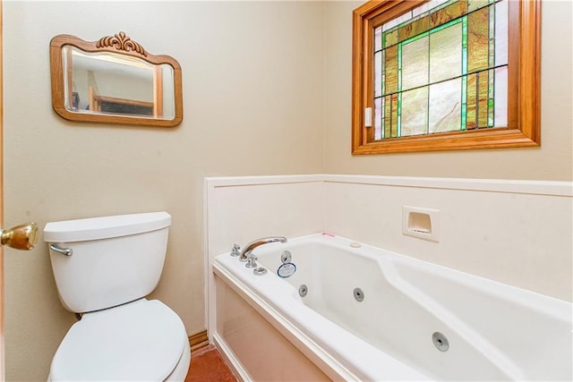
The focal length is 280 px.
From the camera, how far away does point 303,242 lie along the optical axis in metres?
1.74

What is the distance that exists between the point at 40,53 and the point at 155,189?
2.22 ft

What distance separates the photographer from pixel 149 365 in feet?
2.70

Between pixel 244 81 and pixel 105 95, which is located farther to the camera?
pixel 244 81

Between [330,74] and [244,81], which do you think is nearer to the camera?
[244,81]

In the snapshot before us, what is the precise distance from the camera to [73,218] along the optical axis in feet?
3.92

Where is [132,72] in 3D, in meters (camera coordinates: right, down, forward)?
(-0.70, -0.53, 1.29)

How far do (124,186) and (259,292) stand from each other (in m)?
0.78

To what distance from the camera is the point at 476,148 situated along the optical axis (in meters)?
1.21

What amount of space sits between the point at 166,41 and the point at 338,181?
48.2 inches

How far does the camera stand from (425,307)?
1.20m

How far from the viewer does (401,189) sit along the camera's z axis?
1.48 metres

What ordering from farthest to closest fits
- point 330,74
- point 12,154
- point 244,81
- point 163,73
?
point 330,74
point 244,81
point 163,73
point 12,154

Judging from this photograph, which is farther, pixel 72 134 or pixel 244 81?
pixel 244 81

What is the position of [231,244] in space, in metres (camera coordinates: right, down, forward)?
(-0.31, 0.30, 1.59)

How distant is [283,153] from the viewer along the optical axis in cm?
178

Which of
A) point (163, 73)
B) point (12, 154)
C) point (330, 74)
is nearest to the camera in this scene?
point (12, 154)

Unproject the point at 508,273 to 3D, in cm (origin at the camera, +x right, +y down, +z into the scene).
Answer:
(88, 33, 113)

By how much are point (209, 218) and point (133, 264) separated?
0.43m

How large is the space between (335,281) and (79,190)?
1.34 meters

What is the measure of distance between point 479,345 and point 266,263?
3.22 feet

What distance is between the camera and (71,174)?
1.19 metres

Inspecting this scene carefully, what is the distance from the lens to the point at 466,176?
125 centimetres
